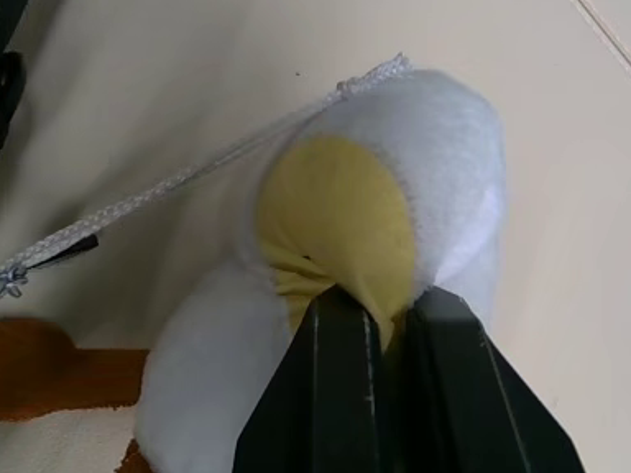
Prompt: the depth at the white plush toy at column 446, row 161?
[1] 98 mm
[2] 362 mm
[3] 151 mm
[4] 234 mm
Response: [1] 98 mm

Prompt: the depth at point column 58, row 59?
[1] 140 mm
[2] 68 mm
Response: [1] 140 mm

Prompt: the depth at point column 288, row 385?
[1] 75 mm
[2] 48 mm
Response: [1] 75 mm

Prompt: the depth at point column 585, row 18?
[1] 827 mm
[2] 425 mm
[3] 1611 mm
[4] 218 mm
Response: [4] 218 mm

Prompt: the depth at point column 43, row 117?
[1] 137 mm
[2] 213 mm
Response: [1] 137 mm

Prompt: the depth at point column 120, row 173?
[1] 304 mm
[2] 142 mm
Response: [2] 142 mm

